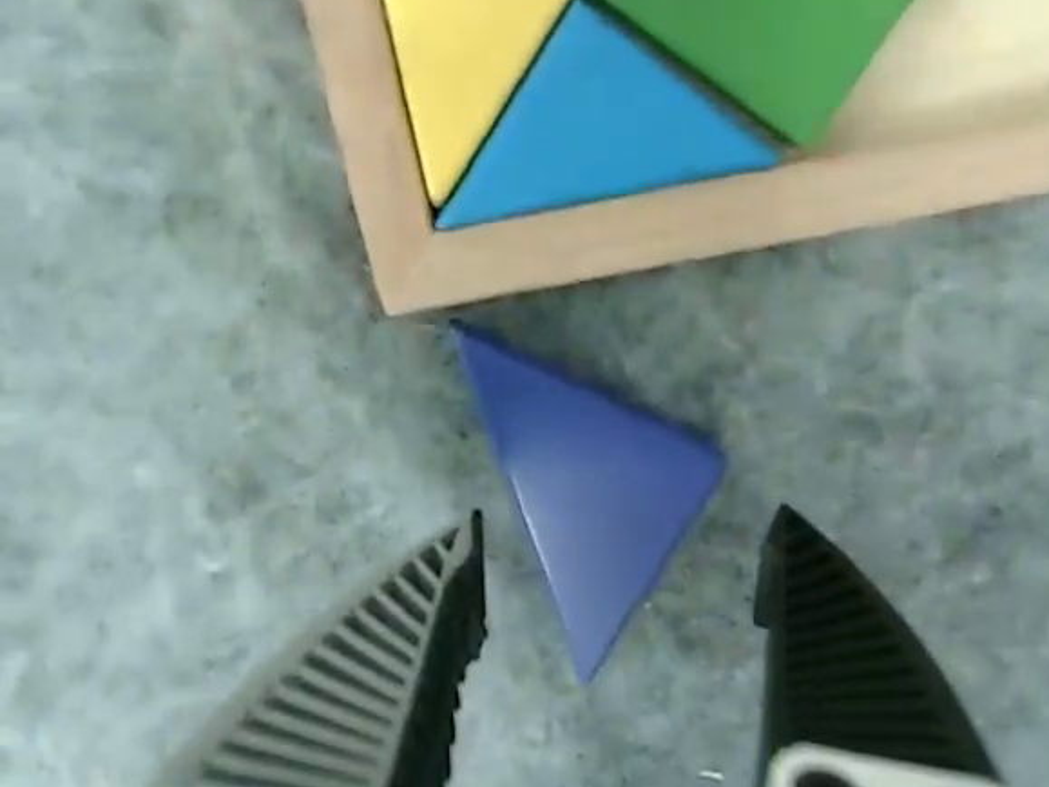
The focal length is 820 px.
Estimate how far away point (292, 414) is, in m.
0.131
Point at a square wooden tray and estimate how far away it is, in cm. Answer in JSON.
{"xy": [1000, 95], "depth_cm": 11.6}
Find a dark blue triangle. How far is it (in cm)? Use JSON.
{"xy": [609, 481], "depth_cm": 12.9}
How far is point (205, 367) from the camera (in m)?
0.128
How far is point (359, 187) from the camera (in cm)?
11.1
